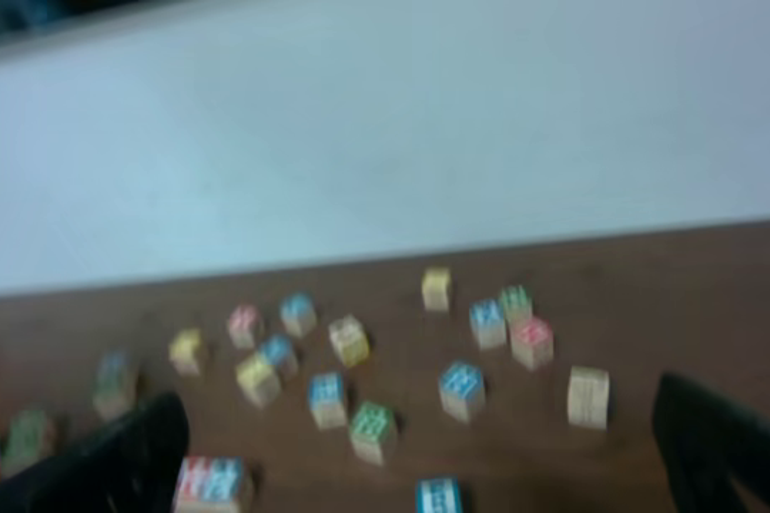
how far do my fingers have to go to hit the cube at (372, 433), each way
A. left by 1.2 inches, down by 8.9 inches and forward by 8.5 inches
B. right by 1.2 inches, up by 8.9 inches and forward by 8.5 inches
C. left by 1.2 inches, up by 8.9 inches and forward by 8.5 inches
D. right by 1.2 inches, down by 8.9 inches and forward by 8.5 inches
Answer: A
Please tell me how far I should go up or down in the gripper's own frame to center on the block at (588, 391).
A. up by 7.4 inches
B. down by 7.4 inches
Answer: B
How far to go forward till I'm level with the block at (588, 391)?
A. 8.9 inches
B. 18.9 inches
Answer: A
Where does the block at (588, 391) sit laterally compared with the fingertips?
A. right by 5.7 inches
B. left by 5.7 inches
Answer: A
